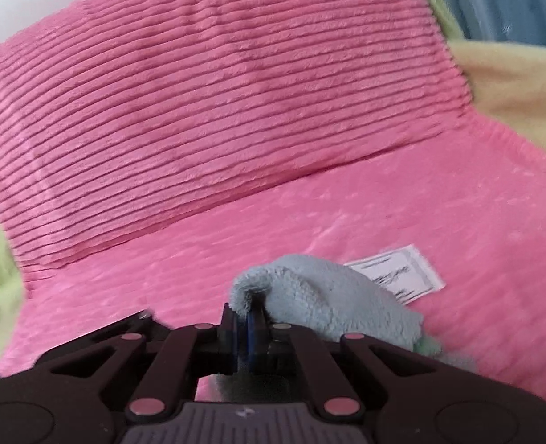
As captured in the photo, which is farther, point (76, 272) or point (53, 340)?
point (76, 272)

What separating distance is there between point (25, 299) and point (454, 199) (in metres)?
0.720

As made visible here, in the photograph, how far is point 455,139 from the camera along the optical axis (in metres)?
0.474

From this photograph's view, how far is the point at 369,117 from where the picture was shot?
1.628 feet

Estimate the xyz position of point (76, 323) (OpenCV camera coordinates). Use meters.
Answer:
(-0.252, 0.131, 0.361)

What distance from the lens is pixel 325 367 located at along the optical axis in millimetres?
73

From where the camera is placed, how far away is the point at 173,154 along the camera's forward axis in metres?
0.469

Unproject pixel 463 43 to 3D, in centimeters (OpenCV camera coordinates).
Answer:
(34.7, -31.8, 45.9)

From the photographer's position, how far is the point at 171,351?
78 millimetres

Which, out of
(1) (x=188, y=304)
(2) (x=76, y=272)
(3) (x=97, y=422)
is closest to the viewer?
(3) (x=97, y=422)

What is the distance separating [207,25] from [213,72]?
0.080m

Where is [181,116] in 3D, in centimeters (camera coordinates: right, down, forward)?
(-13.1, -15.5, 45.7)

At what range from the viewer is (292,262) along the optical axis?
0.150 meters

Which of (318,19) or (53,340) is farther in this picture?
(318,19)

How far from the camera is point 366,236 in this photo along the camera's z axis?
34.1 cm

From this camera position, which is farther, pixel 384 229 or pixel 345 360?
pixel 384 229

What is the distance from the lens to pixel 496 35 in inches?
18.28

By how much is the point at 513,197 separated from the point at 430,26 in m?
0.367

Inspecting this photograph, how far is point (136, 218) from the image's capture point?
1.622 ft

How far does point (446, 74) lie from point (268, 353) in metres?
0.592

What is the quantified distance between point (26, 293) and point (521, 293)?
75.1 cm

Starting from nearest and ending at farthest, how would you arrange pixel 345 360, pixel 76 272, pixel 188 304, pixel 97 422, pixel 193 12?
pixel 97 422 < pixel 345 360 < pixel 188 304 < pixel 193 12 < pixel 76 272

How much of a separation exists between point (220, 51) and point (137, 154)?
7.79 inches
